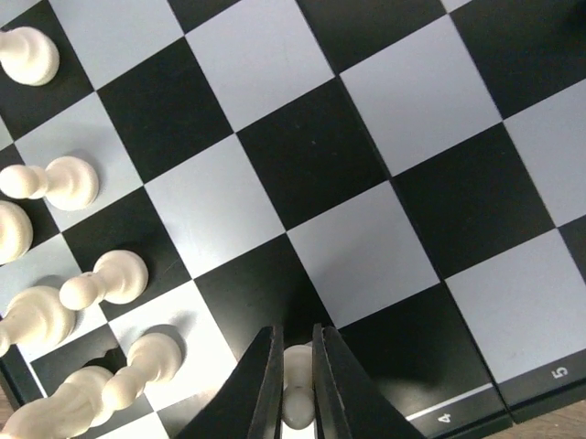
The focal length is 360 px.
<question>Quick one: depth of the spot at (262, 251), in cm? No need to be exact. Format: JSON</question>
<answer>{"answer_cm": 10}</answer>
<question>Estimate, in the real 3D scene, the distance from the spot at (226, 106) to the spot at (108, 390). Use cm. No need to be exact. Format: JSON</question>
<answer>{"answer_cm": 8}</answer>
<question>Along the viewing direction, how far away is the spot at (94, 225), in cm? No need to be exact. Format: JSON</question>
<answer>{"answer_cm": 11}</answer>
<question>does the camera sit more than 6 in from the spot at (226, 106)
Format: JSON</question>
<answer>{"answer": false}</answer>
